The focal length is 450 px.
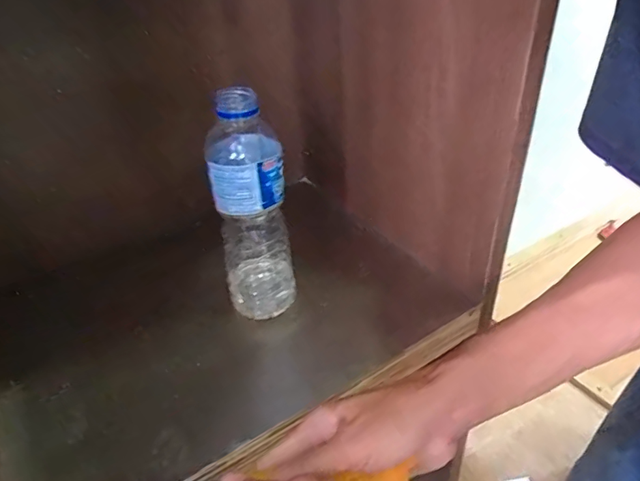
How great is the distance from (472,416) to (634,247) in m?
0.17

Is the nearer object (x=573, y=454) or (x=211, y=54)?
(x=211, y=54)

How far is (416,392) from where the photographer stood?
0.29 meters

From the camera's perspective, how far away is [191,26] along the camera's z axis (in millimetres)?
388

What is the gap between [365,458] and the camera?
0.27 metres

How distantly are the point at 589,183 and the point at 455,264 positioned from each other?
3.129 feet

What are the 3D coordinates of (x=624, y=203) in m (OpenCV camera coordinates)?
(0.809, -0.099, 1.181)

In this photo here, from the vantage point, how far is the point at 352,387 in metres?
0.37

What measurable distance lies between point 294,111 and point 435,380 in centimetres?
39.0

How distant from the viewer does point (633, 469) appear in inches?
20.23

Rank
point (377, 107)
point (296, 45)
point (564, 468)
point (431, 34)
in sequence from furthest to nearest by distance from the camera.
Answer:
point (564, 468) > point (296, 45) > point (377, 107) > point (431, 34)

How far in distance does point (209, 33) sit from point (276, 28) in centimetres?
9.7

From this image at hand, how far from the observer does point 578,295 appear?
316 mm

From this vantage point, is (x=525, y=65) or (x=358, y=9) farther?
(x=358, y=9)

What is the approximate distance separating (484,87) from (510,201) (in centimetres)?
9.2

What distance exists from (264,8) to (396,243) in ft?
0.92

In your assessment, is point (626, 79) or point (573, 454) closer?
point (626, 79)

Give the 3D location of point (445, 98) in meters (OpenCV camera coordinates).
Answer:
(0.106, -0.120, 0.380)

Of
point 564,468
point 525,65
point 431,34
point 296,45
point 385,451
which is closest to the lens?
point 385,451

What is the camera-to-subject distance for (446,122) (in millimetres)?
388

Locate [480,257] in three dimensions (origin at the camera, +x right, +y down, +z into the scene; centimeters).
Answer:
(14.3, 1.6, 40.2)

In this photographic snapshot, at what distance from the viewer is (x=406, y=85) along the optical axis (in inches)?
16.27

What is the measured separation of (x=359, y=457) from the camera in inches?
10.68
